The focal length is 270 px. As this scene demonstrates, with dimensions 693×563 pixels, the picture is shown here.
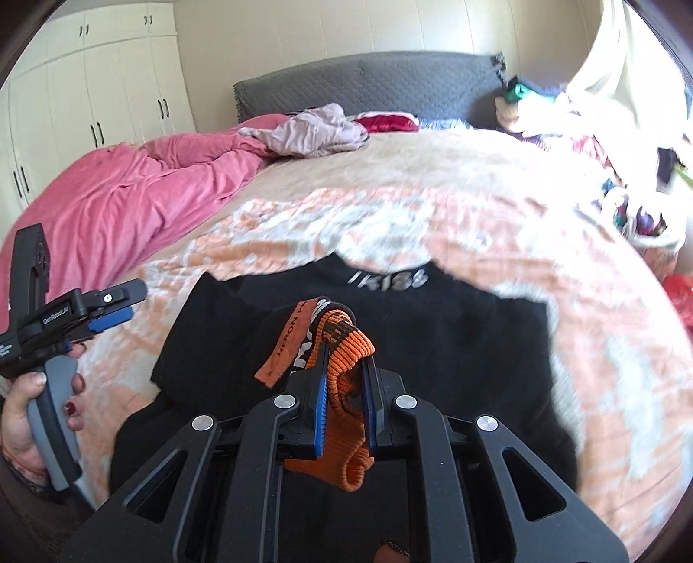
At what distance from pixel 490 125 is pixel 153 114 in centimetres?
288.5

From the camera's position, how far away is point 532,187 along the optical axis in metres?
0.552

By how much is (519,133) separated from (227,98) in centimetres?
248.2

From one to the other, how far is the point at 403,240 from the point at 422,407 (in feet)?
1.176

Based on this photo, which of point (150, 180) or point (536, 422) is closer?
point (536, 422)

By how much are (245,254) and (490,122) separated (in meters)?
1.920

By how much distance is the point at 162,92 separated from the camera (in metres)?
1.608

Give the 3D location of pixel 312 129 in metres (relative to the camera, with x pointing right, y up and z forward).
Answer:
(-0.136, 0.653, 0.980)

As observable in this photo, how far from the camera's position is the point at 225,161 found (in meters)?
0.789

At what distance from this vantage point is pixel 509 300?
26.5 cm

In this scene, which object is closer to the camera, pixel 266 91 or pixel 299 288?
pixel 299 288

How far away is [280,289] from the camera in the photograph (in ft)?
1.067

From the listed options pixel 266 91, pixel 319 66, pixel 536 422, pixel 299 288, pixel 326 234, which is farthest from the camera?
pixel 266 91

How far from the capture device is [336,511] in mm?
133

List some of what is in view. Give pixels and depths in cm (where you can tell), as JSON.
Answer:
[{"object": "orange knitted garment", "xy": [347, 347], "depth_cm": 10.7}, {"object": "flat orange strap", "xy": [284, 347]}, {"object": "pink blanket", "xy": [121, 199]}, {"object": "headboard", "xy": [390, 82], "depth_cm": 148.5}, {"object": "pale lilac garment", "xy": [316, 130], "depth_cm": 98.3}]

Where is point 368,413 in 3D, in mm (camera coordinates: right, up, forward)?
(7, -40, 74)

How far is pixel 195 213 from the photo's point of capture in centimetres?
64.5

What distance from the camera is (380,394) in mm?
81
